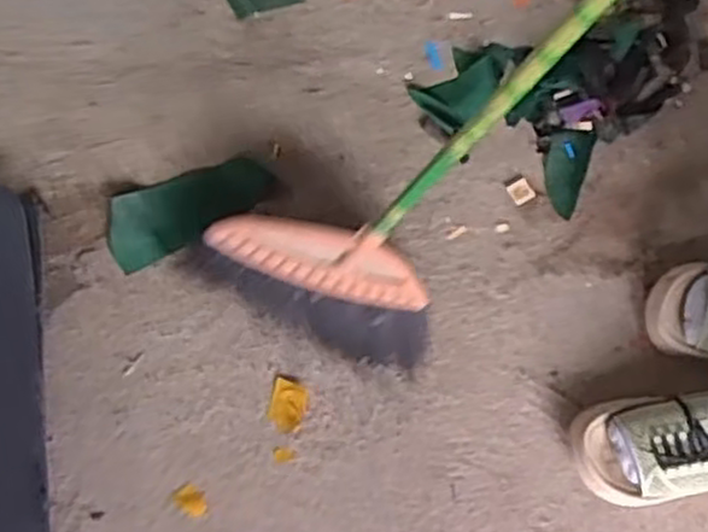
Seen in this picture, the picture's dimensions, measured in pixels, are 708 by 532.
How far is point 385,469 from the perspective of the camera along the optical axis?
34.21 inches

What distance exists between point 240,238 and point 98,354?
0.21m

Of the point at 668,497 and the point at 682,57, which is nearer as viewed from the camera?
the point at 668,497

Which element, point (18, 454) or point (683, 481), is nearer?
point (683, 481)

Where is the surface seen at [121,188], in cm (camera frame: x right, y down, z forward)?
(-26.0, -8.6, 94.0)

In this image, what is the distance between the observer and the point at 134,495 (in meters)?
0.87

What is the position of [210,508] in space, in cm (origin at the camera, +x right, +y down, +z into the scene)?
(-14.9, 25.1, 86.7)

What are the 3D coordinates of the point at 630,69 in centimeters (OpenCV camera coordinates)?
(30.5, -21.7, 94.4)

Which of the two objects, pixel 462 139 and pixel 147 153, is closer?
pixel 462 139

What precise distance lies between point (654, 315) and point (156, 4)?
657 mm

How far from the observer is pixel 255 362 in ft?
2.95

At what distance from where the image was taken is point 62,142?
949mm

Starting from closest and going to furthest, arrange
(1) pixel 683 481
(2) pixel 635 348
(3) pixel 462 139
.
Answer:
(3) pixel 462 139 → (1) pixel 683 481 → (2) pixel 635 348

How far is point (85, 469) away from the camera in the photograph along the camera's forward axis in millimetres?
876

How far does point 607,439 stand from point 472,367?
15.2cm

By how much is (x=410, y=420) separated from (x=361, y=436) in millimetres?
54

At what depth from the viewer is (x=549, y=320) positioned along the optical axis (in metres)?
0.91

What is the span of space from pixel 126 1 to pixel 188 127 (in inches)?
6.77

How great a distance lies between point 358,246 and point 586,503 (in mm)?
352

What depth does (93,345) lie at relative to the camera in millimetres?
905

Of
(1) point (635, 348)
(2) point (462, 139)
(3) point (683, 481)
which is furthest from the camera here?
(1) point (635, 348)

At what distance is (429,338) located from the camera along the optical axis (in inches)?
35.36

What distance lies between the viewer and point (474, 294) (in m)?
0.91
